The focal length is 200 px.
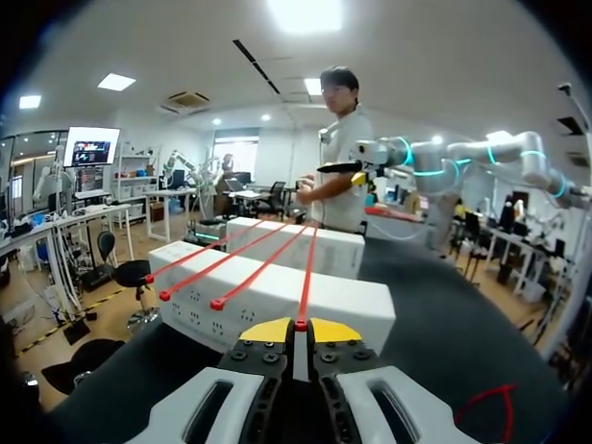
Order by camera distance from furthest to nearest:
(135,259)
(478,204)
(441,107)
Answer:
(478,204) → (441,107) → (135,259)

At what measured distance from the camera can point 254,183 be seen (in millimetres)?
5573

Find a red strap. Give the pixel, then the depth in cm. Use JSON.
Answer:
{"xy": [306, 277], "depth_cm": 19.3}

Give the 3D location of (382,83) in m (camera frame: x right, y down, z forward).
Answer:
(1.262, -2.121, 2.347)

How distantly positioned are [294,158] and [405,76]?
3649mm

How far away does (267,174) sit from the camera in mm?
5471

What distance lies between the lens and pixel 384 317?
138 mm

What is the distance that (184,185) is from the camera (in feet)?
14.736

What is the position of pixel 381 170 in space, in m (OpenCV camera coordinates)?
(0.249, -0.154, 0.553)

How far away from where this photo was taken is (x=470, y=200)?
4033 millimetres

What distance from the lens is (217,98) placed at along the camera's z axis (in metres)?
3.306

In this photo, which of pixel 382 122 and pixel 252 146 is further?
pixel 252 146

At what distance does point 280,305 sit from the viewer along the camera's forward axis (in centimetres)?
16.0

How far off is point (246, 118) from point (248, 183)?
1805mm

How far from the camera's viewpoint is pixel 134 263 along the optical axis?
3.368 feet

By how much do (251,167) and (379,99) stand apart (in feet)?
12.422

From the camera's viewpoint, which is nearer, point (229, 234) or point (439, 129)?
point (229, 234)

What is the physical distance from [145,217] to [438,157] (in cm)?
502.2
